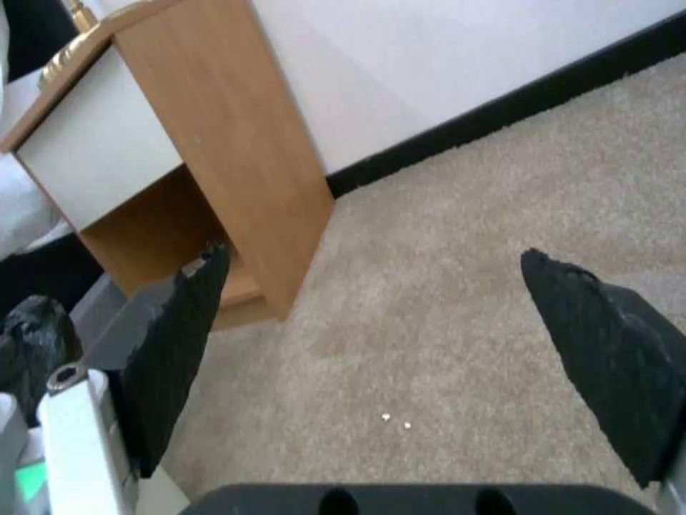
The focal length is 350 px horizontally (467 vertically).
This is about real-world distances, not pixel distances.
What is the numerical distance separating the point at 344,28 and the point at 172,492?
67.2 cm

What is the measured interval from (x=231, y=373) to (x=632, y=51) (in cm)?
79.8

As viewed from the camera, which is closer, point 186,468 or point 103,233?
point 186,468

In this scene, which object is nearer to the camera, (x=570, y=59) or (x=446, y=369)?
(x=446, y=369)

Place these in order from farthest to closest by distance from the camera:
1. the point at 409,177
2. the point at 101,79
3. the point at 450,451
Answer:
the point at 409,177 > the point at 101,79 > the point at 450,451

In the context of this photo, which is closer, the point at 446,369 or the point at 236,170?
the point at 446,369

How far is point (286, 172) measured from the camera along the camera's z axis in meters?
0.726

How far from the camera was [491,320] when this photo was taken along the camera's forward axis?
422 mm

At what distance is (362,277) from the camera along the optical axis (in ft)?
2.019

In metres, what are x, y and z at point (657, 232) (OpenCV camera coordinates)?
(0.348, -0.023, 0.383)

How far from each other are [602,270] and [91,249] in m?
0.896

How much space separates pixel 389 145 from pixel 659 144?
1.507 feet

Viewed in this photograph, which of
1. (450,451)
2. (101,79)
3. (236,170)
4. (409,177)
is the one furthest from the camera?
(409,177)

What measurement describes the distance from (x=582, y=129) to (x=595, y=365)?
0.602 meters

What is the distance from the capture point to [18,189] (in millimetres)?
698

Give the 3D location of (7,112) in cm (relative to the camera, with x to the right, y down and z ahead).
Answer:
(-69.7, -22.9, 71.9)

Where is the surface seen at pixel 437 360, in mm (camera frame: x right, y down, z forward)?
(115, 93, 426)

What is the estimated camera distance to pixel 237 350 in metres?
0.674

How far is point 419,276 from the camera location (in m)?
0.538

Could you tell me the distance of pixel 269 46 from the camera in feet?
2.414

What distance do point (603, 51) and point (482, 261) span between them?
36.8 cm

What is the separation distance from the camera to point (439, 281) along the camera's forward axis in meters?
0.510

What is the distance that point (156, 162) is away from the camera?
1.810ft
